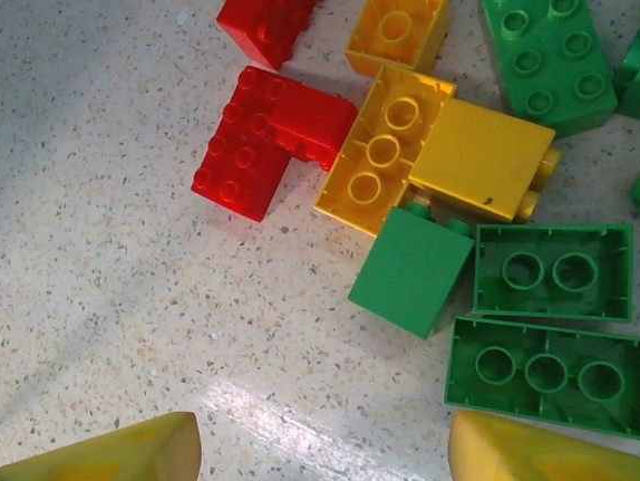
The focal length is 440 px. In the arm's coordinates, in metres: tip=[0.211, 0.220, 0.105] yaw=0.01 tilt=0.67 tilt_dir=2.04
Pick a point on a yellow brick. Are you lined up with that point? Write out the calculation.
Yellow brick: pixel (398, 32)
Where the gripper would land if lowered straight down: (400, 383)
Error right in the image ≈ 0.008 m
Error up in the image ≈ 0.142 m
Image right, in the arm's axes = (cos(yaw), sin(yaw)) = (cos(0.01), sin(0.01)) = (1.000, 0.010)
Image up, in the arm's axes = (-sin(yaw), cos(yaw)) = (-0.010, 1.000)
Move = error right × image right + error up × image up = 0.008 × (1.000, 0.010) + 0.142 × (-0.010, 1.000) = (0.007, 0.142) m
Goal = tip + move = (0.211, 0.220) + (0.007, 0.142) = (0.218, 0.362) m
Distance to move = √(0.007² + 0.142²) = 0.142 m
Lined up (within 0.02 m)? 0.142 ≥ 0.02, so no
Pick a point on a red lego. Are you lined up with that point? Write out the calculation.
Red lego: pixel (240, 173)
Where the gripper would land if lowered straight down: (400, 383)
Error right in the image ≈ -0.064 m
Error up in the image ≈ 0.093 m
Image right, in the arm's axes = (cos(yaw), sin(yaw)) = (cos(0.01), sin(0.01)) = (1.000, 0.010)
Image up, in the arm's axes = (-sin(yaw), cos(yaw)) = (-0.010, 1.000)
Move = error right × image right + error up × image up = -0.064 × (1.000, 0.010) + 0.093 × (-0.010, 1.000) = (-0.065, 0.092) m
Goal = tip + move = (0.211, 0.220) + (-0.065, 0.092) = (0.146, 0.312) m
Distance to move = √((-0.065)² + 0.092²) = 0.113 m
Lined up (within 0.02 m)? 0.113 ≥ 0.02, so no
